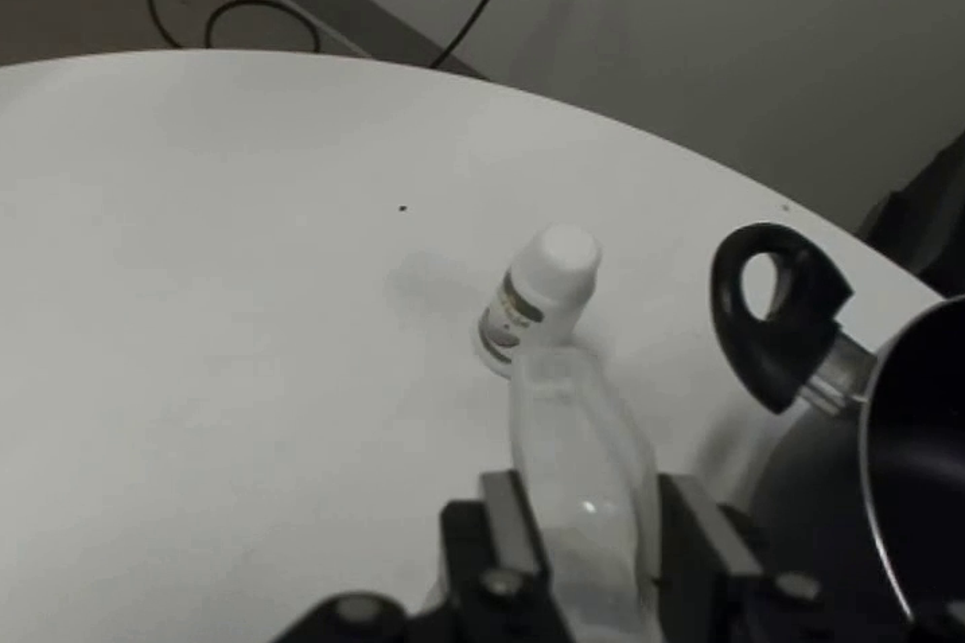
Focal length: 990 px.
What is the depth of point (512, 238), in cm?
50.2
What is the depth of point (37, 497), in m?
0.37
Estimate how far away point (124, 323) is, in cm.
42.1
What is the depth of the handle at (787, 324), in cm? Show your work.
Real size: about 7.1 cm
Endpoints: (757, 224), (811, 401)
Size in pixels = sqrt((811 - 757)^2 + (401 - 224)^2) = 185 px
Depth = focal length * real size / size in pixels = 990 * 7.1 / 185 = 38.0 cm
